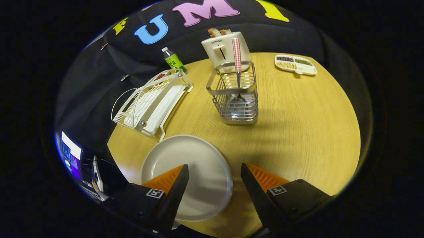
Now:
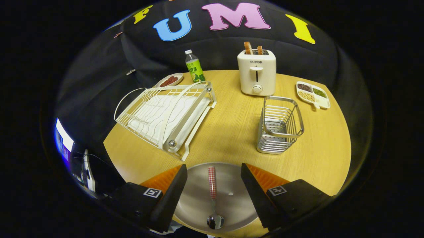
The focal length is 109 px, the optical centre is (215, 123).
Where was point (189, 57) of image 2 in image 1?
[167, 54]
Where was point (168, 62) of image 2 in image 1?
[156, 63]
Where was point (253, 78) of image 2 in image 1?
[220, 56]
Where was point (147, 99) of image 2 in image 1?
[138, 97]
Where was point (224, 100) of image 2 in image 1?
[199, 83]
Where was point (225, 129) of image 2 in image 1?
[196, 108]
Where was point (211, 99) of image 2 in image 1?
[187, 85]
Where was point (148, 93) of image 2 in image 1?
[138, 91]
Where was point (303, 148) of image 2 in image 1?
[285, 116]
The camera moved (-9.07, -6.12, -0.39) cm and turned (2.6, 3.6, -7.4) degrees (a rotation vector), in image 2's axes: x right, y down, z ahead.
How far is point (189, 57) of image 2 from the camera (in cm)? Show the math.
Same point in image 1: (167, 54)
Lens distortion: too large to triangulate
Depth by eye ≈ 37.5 cm
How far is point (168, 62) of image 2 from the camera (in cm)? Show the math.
Same point in image 1: (156, 63)
Lens distortion: too large to triangulate
Depth by eye ≈ 69.6 cm
